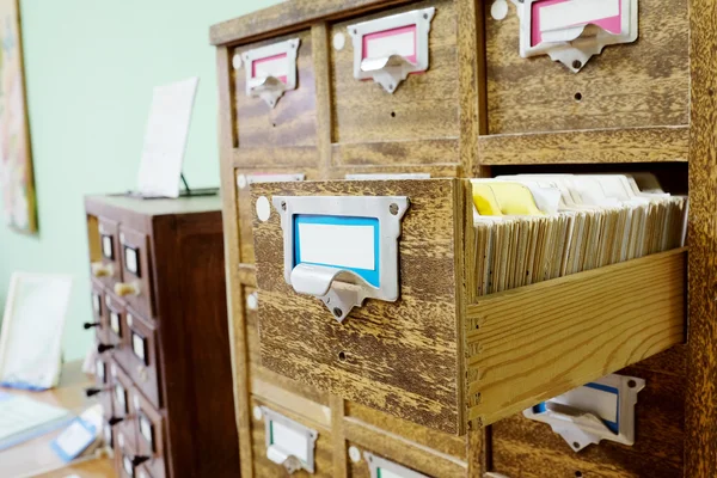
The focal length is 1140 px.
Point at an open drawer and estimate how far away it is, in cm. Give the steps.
Location: (439, 305)
Opposite edges: (259, 273), (679, 341)
Apparent size = sqrt((679 - 259)**2 + (341 - 273)**2) = 425 px
Actual size ~ 28.1 cm
Distance = focal length * actual size / apparent size = 1140 * 28.1 / 425 = 75.4 cm
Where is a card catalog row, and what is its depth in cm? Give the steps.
Location: (568, 226)
Opposite edges: (477, 238), (685, 209)
Apparent size = sqrt((685 - 477)**2 + (238 - 209)**2) = 210 px
Actual size ~ 15.0 cm
Distance = focal length * actual size / apparent size = 1140 * 15.0 / 210 = 81.4 cm
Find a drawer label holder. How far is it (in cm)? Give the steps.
Location: (342, 247)
Opposite edges: (281, 224), (397, 269)
Apparent size = sqrt((397 - 281)**2 + (269 - 224)**2) = 124 px
Actual size ~ 8.4 cm
Distance = focal length * actual size / apparent size = 1140 * 8.4 / 124 = 77.2 cm
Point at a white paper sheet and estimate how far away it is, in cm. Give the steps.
Location: (166, 139)
Opposite edges: (154, 195), (179, 81)
Apparent size = sqrt((179 - 154)**2 + (195 - 81)**2) = 117 px
Actual size ~ 17.2 cm
Distance = focal length * actual size / apparent size = 1140 * 17.2 / 117 = 167.6 cm
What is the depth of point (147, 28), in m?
2.202
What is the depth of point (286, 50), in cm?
117.6
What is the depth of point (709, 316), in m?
0.848
